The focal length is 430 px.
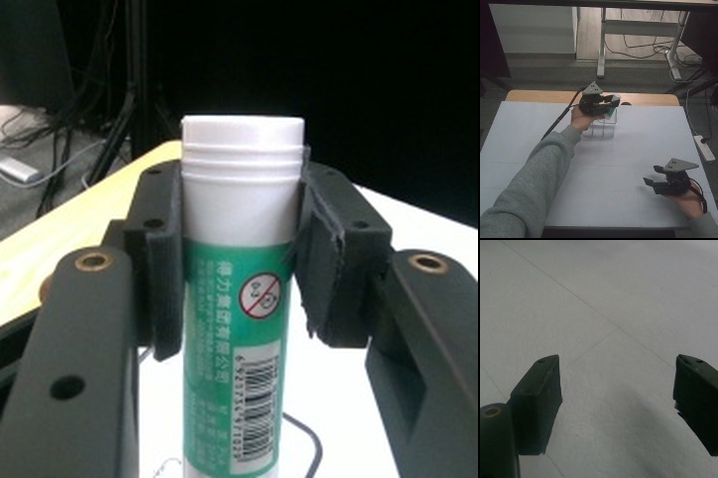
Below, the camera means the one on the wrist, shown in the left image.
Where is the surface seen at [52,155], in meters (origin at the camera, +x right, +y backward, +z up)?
(-0.711, -1.599, 0.315)

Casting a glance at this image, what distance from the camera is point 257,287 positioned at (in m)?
0.101

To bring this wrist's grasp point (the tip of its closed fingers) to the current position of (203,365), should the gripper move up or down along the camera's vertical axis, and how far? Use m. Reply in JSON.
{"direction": "down", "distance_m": 0.036}

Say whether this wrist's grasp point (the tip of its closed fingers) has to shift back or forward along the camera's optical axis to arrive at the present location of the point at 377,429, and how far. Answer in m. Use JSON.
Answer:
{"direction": "forward", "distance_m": 0.132}

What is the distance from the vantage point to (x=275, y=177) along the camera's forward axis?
0.098 metres

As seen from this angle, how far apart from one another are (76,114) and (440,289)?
1.740 metres

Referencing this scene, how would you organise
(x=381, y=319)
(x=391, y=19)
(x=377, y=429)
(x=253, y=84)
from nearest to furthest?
(x=381, y=319) < (x=377, y=429) < (x=391, y=19) < (x=253, y=84)

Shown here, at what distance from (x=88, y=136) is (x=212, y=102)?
30.55 inches

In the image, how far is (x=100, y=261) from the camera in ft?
0.263

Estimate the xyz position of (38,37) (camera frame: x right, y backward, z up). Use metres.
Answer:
(-0.693, -1.441, 0.700)

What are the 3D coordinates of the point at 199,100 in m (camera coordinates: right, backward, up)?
(-0.106, -1.152, 0.370)

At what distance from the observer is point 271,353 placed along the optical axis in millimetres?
111

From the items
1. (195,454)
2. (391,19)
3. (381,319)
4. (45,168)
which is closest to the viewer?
(381,319)

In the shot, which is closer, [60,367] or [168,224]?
[60,367]

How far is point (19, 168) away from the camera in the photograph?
4.748 ft

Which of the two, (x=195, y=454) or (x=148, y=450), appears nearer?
(x=195, y=454)

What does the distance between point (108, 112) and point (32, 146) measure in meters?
0.366

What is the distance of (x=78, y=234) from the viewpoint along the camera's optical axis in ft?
1.183

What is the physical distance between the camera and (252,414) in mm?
114

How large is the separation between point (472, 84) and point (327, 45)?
287 millimetres

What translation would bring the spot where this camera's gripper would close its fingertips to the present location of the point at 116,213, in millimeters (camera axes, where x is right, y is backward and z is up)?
(-109, -280, 18)

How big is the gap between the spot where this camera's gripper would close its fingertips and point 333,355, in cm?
19.4

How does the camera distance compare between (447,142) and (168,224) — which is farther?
(447,142)

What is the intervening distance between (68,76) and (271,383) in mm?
1670

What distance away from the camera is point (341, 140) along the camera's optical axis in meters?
0.986

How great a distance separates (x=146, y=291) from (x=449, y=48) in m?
0.890

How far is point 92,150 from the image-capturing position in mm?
1620
